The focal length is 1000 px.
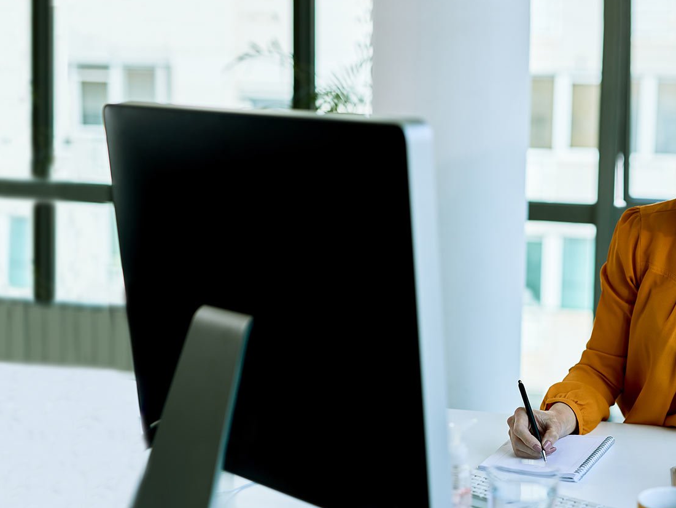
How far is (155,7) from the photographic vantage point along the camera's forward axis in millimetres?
4513

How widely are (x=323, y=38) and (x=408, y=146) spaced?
11.3 ft

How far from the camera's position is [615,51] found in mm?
3659

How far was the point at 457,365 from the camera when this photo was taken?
3.21 meters

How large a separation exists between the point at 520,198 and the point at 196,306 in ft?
7.00

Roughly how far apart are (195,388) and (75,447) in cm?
291

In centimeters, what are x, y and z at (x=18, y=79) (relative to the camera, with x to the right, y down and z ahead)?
(-148, -81, 470)

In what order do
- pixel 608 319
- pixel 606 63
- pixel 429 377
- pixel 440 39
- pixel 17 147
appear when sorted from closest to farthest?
pixel 429 377, pixel 608 319, pixel 440 39, pixel 606 63, pixel 17 147

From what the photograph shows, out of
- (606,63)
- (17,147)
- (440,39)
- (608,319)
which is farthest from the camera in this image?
(17,147)

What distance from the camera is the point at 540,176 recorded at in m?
3.83

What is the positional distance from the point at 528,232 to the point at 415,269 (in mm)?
3017

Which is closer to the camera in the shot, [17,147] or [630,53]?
[630,53]

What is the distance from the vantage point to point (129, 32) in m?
4.56

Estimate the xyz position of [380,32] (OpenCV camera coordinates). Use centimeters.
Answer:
(13, -68, 311)

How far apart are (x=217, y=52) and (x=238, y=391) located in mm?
3493

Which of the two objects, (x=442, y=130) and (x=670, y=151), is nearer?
(x=442, y=130)

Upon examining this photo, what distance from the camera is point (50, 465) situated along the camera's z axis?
3.63m

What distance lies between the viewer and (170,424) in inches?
43.2

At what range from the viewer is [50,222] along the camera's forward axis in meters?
4.78

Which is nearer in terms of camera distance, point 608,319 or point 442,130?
point 608,319

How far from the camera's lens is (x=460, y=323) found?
126 inches

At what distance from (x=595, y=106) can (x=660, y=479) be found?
8.00 ft

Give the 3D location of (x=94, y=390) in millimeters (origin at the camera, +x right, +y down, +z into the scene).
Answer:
(-1107, 621, 4575)
